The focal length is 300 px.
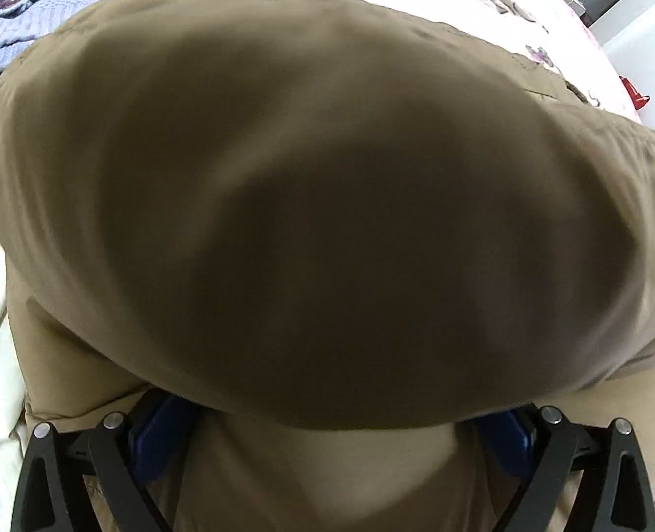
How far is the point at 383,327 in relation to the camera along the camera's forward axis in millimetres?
59

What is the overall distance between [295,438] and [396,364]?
51 millimetres

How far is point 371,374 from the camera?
62 mm

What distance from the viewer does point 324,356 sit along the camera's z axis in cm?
6.1

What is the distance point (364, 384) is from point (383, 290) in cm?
2.2

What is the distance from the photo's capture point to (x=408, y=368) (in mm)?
61

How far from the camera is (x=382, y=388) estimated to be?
0.062 meters

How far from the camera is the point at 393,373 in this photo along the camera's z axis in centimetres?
6.1

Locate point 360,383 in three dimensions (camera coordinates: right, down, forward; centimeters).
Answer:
(0.7, 2.5, 6.2)

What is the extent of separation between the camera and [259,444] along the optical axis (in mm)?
86

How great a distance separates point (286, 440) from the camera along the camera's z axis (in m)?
0.087

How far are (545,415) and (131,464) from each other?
0.113 meters

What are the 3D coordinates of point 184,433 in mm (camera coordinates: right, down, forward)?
(-47, 54, 79)
